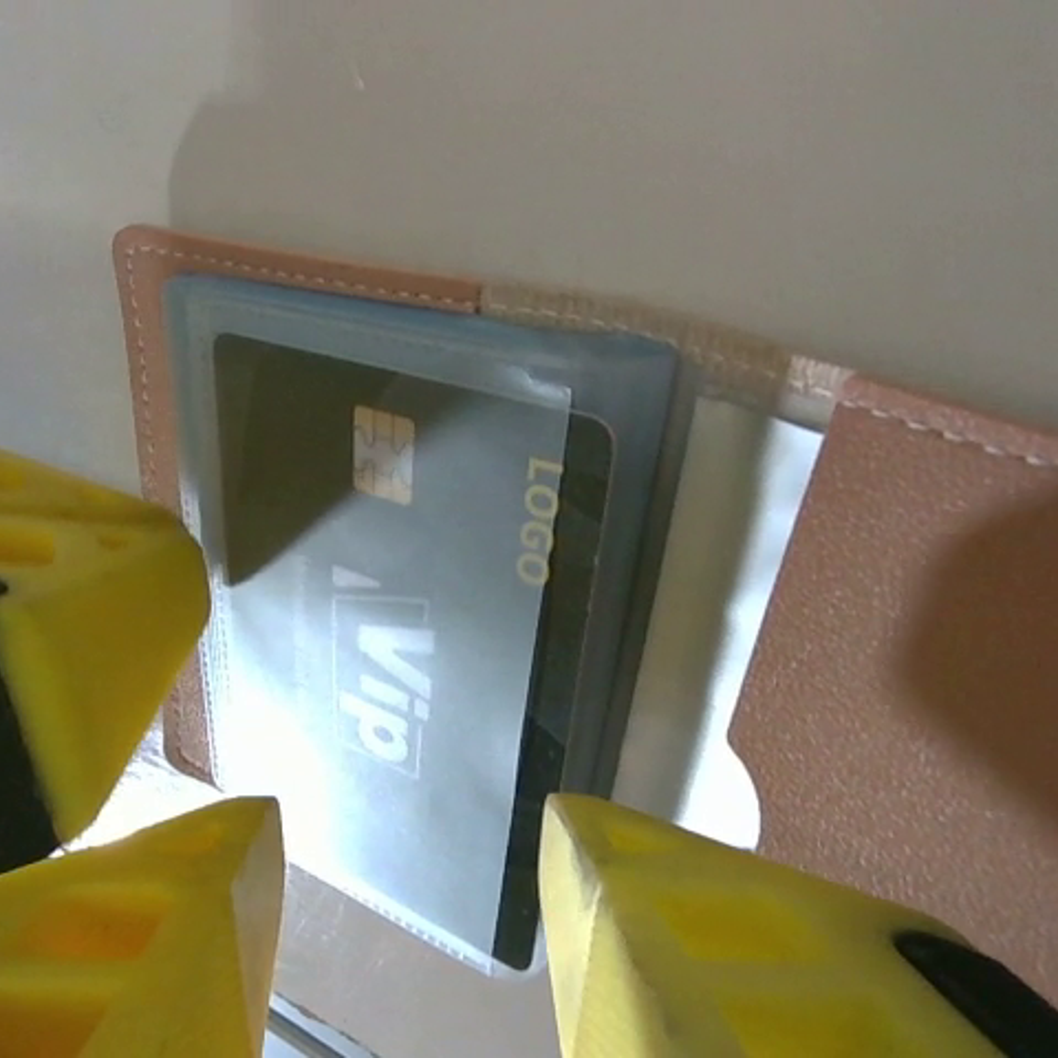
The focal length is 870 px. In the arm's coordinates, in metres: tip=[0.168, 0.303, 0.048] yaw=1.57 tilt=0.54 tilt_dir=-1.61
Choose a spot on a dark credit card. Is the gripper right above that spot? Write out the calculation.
Dark credit card: at (406, 574)
Where the gripper would land: (497, 733)
Gap right in the picture ≈ -0.013 m
Gap up in the picture ≈ 0.019 m
Picture right, in the arm's axes = (cos(yaw), sin(yaw)) = (cos(1.57), sin(1.57)) = (0.001, 1.000)
Picture up, in the arm's axes = (-sin(yaw), cos(yaw)) = (-1.000, 0.001)
Move = gap right * picture right + gap up * picture up = -0.013 * (0.001, 1.000) + 0.019 * (-1.000, 0.001) = (-0.019, -0.013) m
New position = tip + move = (0.168, 0.303) + (-0.019, -0.013) = (0.149, 0.290) m
Distance to move = sqrt((-0.019)^2 + (-0.013)^2) = 0.023 m
Lined up (within 0.02 m)? 0.023 >= 0.02, so no
